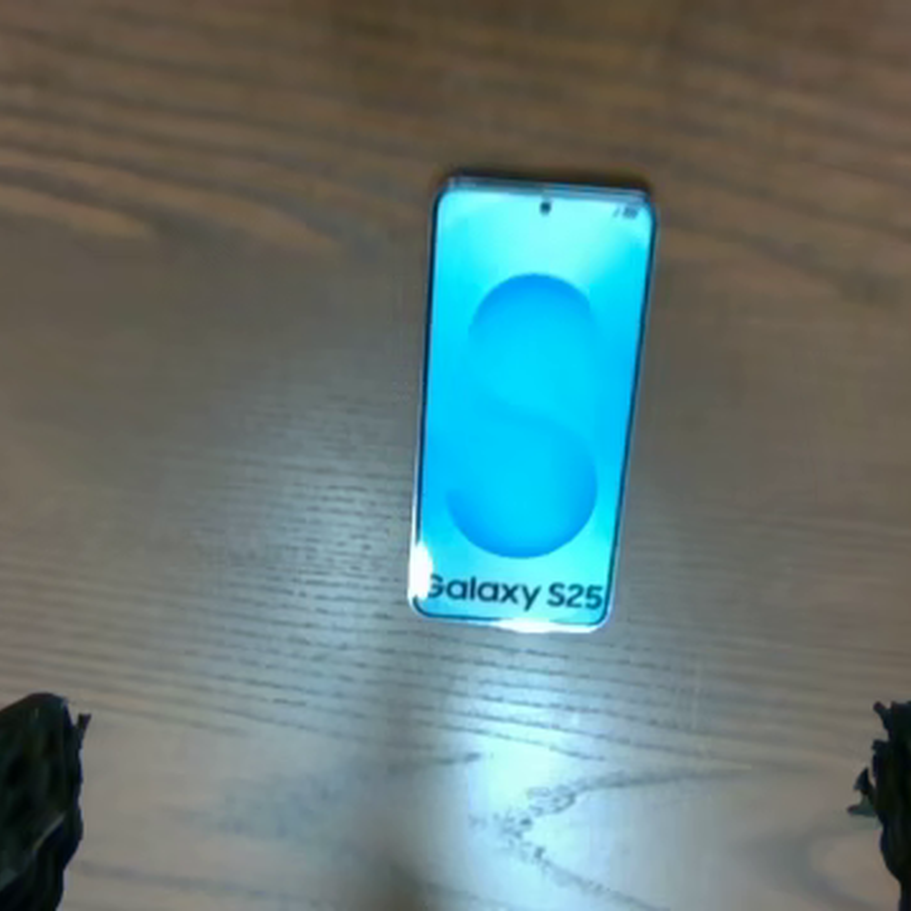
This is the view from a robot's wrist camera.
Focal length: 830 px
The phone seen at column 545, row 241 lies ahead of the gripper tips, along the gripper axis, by 0.185 meters.
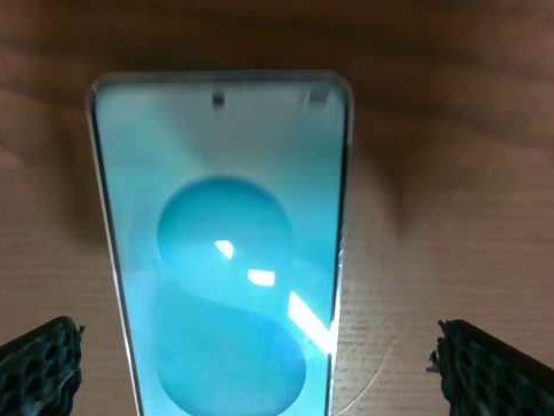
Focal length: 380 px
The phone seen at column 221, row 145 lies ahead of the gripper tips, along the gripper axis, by 0.028 meters.
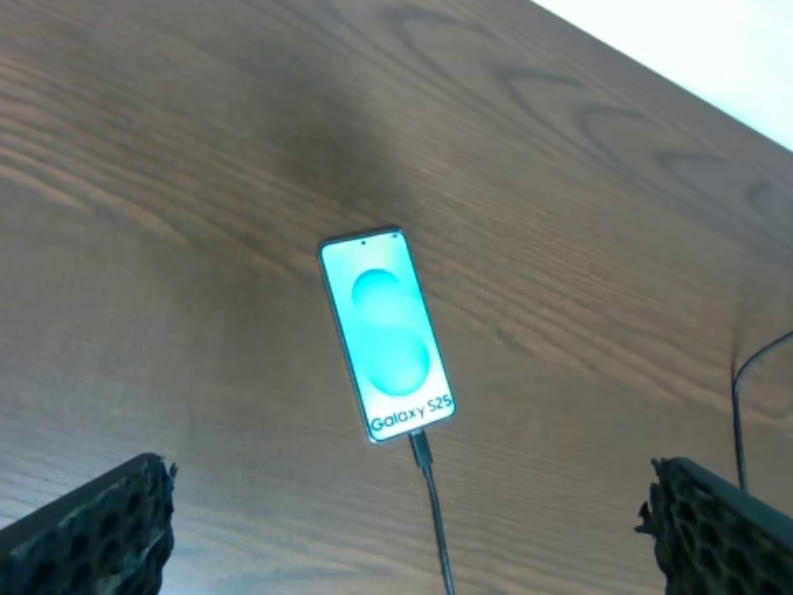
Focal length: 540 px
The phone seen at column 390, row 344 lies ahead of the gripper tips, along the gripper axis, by 0.263 meters.
